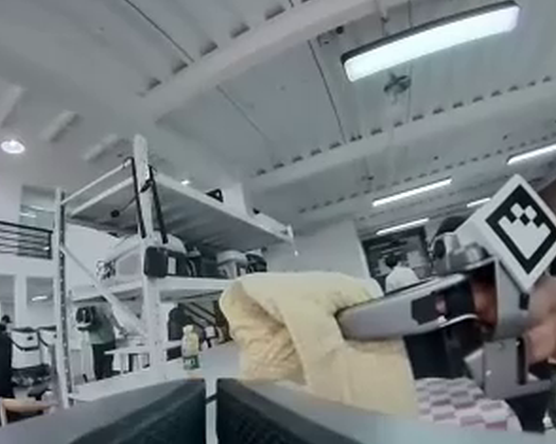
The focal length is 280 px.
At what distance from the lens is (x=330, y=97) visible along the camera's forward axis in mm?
2481

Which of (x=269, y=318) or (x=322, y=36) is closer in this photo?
(x=269, y=318)

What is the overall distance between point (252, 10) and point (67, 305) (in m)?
1.910

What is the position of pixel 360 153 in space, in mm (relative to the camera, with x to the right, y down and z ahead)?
(956, -778, 3317)

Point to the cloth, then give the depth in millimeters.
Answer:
(301, 335), 204 millimeters

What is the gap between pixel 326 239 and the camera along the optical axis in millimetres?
5861

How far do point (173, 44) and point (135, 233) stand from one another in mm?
1235

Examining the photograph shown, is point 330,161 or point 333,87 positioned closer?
point 333,87

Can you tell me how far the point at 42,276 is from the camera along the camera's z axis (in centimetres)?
515.7

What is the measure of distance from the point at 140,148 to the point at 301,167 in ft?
8.672

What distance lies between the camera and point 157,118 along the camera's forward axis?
1.906 meters

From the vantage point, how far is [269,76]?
2.088 metres

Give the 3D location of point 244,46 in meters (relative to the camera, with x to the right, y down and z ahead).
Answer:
(-0.162, -1.089, 1.617)

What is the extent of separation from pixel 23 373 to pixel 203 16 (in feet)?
20.096

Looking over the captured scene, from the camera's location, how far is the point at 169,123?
84.00 inches

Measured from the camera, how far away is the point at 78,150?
257.94 inches

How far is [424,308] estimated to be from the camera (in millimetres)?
207

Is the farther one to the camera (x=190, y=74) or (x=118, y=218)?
(x=190, y=74)
